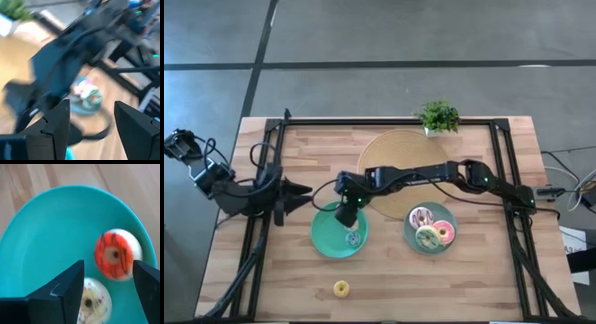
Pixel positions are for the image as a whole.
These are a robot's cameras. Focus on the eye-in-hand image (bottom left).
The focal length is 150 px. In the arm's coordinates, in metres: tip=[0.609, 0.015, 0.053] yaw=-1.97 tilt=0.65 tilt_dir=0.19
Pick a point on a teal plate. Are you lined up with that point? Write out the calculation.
Teal plate: at (37, 244)
Spot straight below the gripper: (120, 268)
Gap right in the image: about -0.113 m
Gap up in the image: about 0.032 m
Image right, in the arm's axes = (cos(yaw), sin(yaw)) = (cos(-1.97), sin(-1.97)) = (-0.389, -0.921)
Image up, in the arm's axes = (-sin(yaw), cos(yaw)) = (0.921, -0.389)
Move = gap right * image right + gap up * image up = -0.113 * (-0.389, -0.921) + 0.032 * (0.921, -0.389) = (0.073, 0.092) m
New position = tip + move = (0.609, 0.015) + (0.073, 0.092) = (0.682, 0.107) m
Length of the move = sqrt(0.073^2 + 0.092^2) = 0.117 m
Lined up (within 0.02 m)? 0.117 >= 0.02, so no
